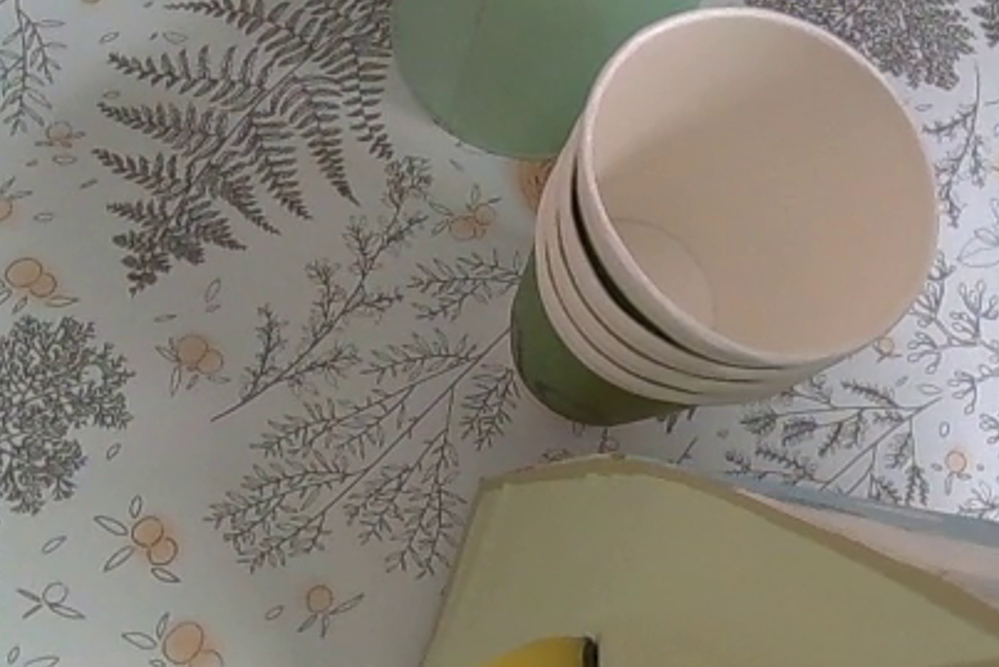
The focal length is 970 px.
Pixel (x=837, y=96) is 0.146 meters above the table.
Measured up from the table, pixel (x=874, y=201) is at 0.141 meters.
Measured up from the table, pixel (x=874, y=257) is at 0.140 meters.
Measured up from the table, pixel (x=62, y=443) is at 0.000 meters.
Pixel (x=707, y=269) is 0.059 meters above the table.
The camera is 0.341 meters above the table.
